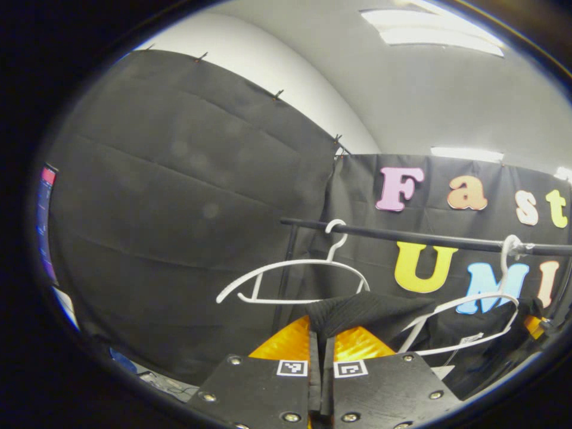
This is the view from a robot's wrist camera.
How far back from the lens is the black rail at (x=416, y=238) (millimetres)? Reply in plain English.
The depth is 241 mm.
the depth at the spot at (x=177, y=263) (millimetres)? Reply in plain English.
Its depth is about 675 mm.
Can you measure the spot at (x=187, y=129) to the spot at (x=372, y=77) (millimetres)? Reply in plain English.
Roughly 2248 mm.
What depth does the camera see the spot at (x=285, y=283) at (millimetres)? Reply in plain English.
Somewhere near 462 mm.
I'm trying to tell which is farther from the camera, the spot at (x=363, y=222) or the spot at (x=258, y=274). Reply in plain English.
The spot at (x=363, y=222) is further.
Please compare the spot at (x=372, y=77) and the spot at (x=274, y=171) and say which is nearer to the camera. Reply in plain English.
The spot at (x=274, y=171), I think.
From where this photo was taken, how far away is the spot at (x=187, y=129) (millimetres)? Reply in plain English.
It's 707 mm away.
